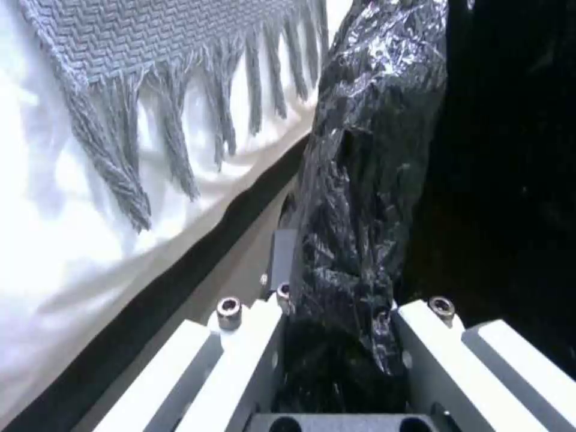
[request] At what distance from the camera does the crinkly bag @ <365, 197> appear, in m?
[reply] 0.090 m
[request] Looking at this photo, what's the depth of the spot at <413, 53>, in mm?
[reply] 92 mm
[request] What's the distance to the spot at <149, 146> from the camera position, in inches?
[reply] 10.1 in
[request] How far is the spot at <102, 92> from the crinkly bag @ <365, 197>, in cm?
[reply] 22.1 cm
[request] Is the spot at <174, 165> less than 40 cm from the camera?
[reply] yes
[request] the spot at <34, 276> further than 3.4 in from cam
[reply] yes
